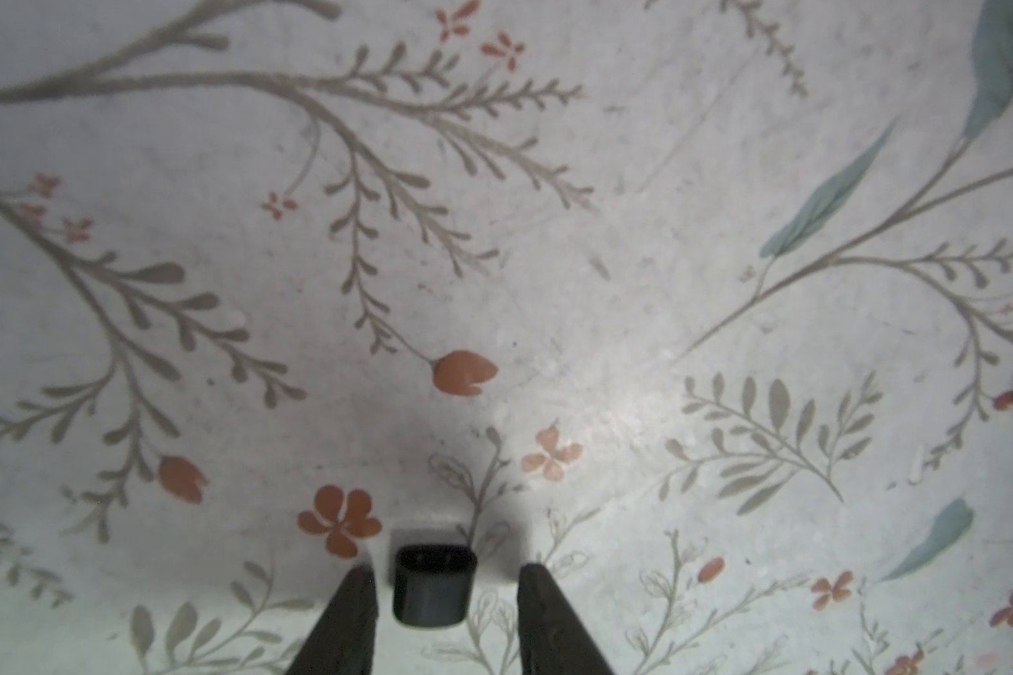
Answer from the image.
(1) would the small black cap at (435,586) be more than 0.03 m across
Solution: No
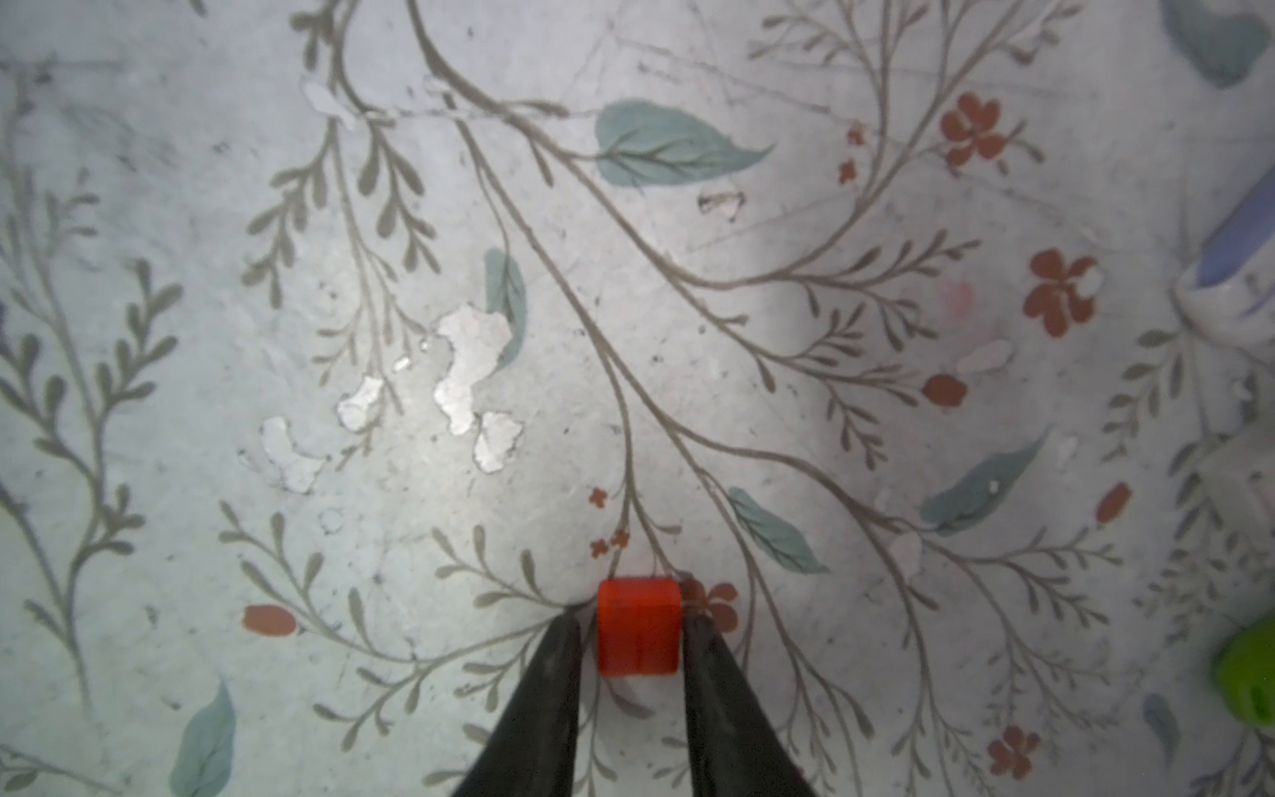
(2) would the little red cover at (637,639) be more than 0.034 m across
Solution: No
